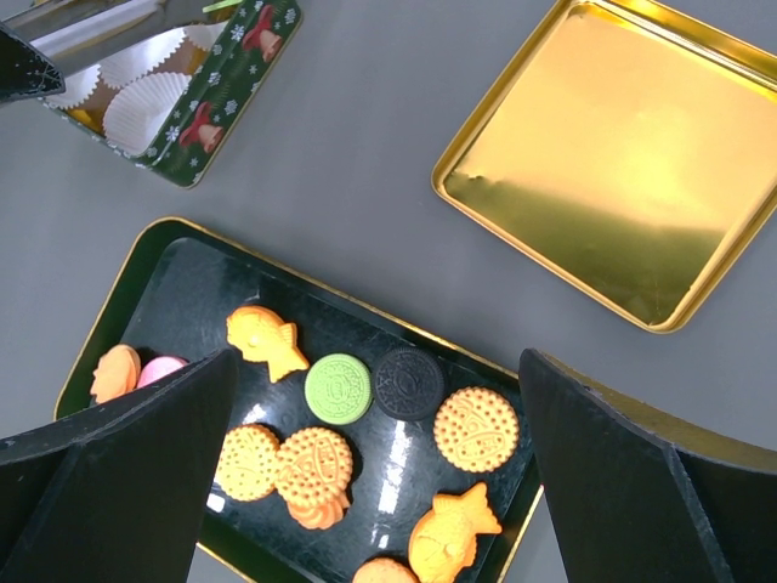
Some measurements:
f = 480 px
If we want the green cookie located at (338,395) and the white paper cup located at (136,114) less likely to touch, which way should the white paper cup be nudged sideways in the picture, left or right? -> left
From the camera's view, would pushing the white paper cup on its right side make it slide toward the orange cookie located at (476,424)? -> no
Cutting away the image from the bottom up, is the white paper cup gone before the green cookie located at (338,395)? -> no
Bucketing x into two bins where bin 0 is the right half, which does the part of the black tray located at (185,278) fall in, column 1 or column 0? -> column 1
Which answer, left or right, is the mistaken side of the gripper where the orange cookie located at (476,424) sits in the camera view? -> left
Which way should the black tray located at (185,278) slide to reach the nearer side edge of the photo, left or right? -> left
